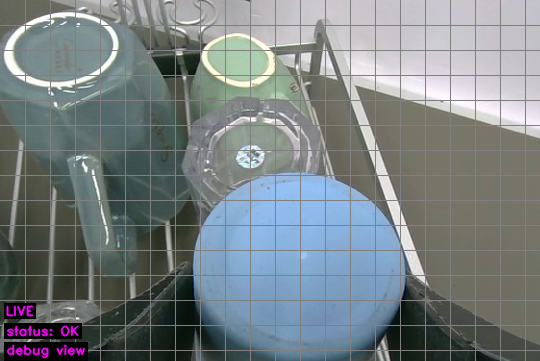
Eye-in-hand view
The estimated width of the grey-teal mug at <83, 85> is 0.074 m.
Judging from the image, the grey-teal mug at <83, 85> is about 0.126 m long.
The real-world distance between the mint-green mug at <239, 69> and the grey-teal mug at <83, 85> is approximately 0.099 m.
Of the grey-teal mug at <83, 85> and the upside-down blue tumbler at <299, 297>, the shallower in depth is the upside-down blue tumbler.
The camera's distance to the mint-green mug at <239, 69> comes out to 0.242 m.
